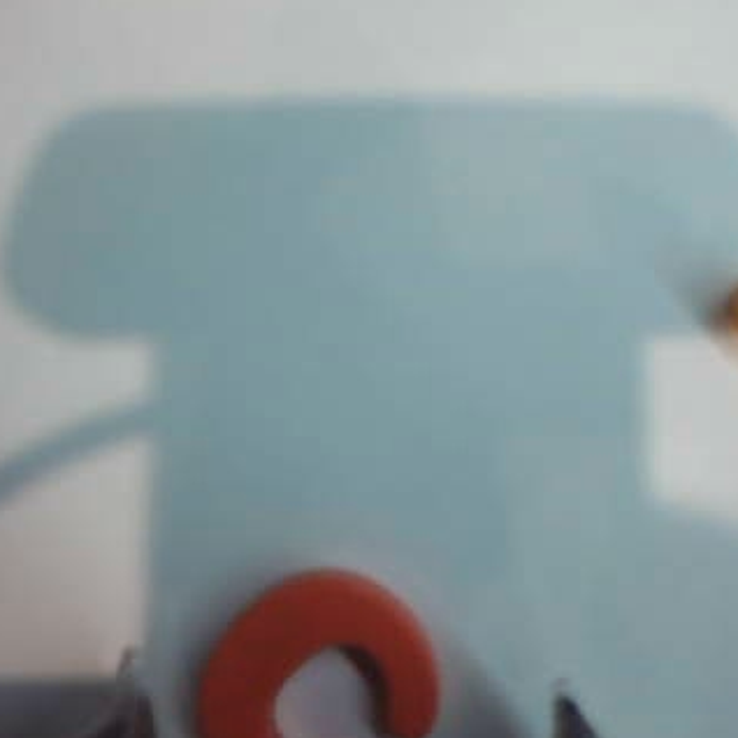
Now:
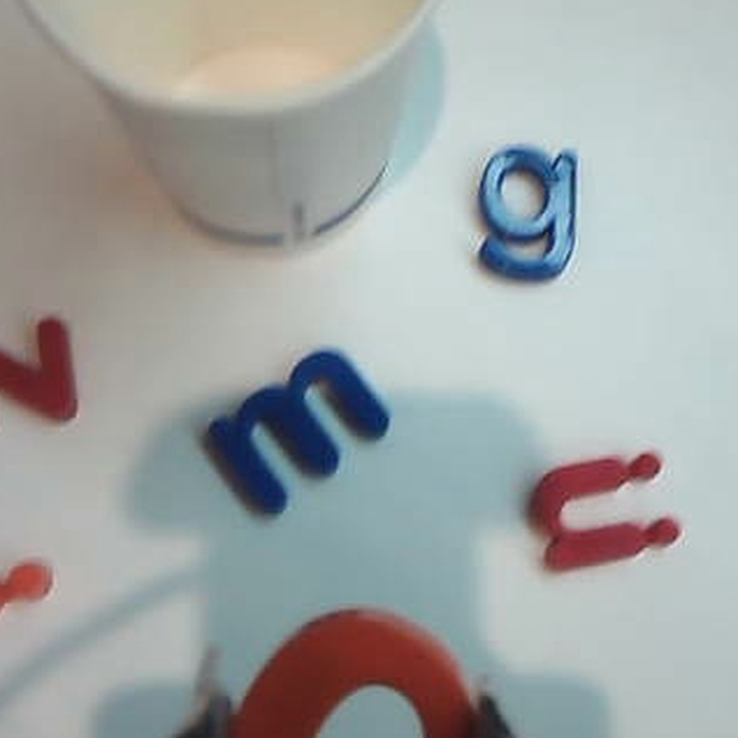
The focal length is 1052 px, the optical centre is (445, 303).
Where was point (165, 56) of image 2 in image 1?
out of view
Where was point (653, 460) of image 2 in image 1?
out of view
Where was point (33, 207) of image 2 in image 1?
out of view
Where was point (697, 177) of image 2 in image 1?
out of view
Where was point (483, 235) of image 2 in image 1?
out of view
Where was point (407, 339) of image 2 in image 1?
out of view
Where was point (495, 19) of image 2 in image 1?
out of view
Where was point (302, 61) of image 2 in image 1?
out of view
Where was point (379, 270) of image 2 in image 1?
out of view
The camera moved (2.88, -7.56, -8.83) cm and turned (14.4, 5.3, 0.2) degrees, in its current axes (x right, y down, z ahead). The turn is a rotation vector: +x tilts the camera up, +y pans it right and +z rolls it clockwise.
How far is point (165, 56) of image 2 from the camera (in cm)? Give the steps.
In image 1: out of view, so can't triangulate
Depth by eye ≈ 23.2 cm
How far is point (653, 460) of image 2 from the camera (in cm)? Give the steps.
In image 1: out of view, so can't triangulate
Depth by eye ≈ 22.5 cm
